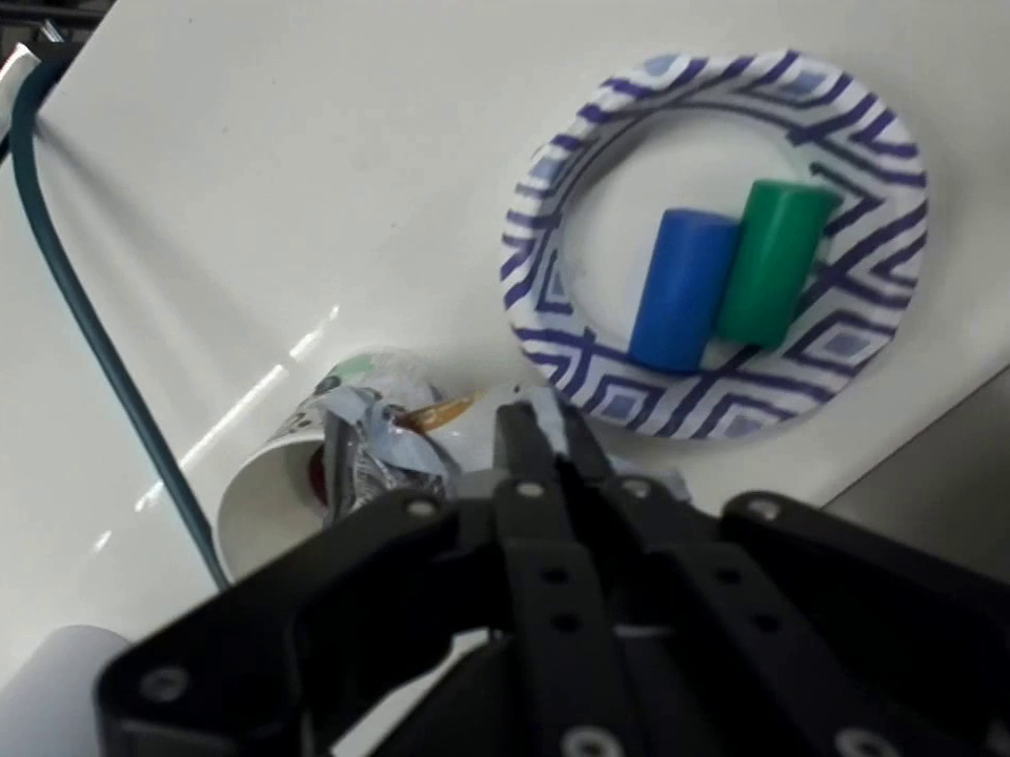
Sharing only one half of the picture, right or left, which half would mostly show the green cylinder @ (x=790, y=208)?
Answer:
Right.
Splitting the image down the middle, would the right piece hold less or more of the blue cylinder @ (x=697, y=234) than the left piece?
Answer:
More.
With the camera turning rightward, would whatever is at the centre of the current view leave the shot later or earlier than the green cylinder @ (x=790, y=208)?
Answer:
Earlier.
